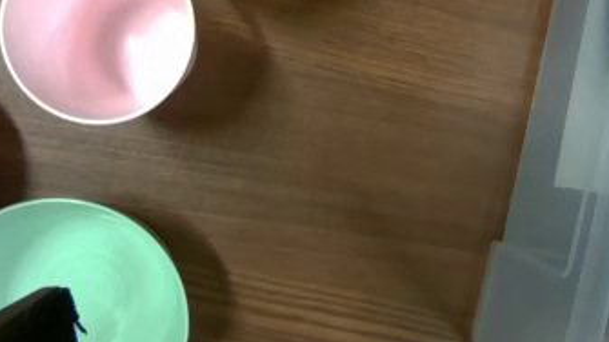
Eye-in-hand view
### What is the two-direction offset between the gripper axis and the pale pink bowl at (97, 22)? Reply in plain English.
To line the gripper up with the pale pink bowl at (97, 22) in its own frame, it should move 138 millimetres to the left and 23 millimetres down.

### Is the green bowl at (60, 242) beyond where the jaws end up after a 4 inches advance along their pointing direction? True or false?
True

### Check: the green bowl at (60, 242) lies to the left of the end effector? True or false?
True

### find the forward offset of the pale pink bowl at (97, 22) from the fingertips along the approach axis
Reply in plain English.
The approach depth from the fingertips to the pale pink bowl at (97, 22) is about 226 millimetres.

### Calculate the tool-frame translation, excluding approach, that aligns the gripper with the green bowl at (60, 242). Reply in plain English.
Aligning the claw with the green bowl at (60, 242) in the gripper frame takes 160 millimetres to the left and 129 millimetres down.

